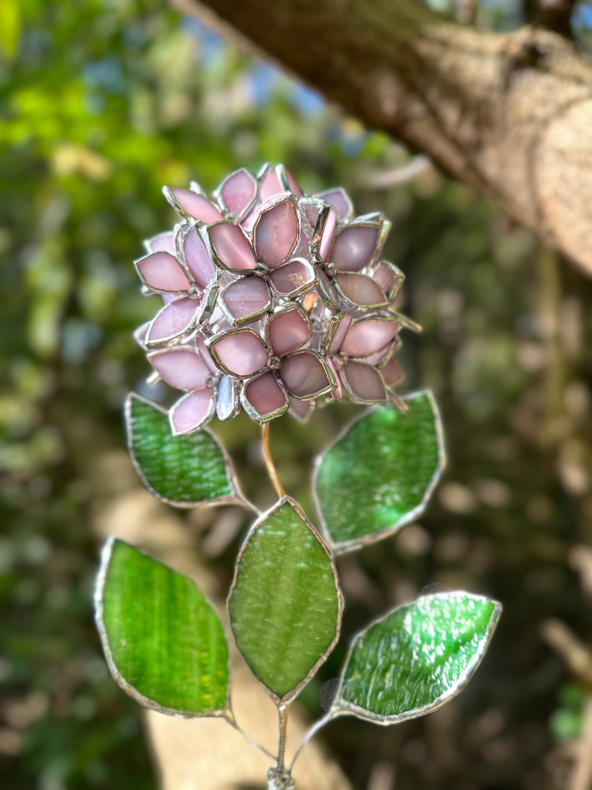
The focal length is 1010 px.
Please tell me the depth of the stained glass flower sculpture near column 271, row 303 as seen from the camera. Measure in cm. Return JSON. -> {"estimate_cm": 36.5}
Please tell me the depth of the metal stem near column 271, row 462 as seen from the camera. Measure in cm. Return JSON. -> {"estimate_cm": 40.9}
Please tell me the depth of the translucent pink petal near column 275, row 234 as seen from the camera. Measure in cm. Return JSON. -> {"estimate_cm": 36.4}
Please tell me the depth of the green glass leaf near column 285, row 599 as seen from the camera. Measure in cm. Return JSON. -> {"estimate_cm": 37.6}
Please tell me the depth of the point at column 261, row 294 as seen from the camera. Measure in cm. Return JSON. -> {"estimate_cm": 36.4}
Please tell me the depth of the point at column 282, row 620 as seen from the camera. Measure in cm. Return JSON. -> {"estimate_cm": 37.7}
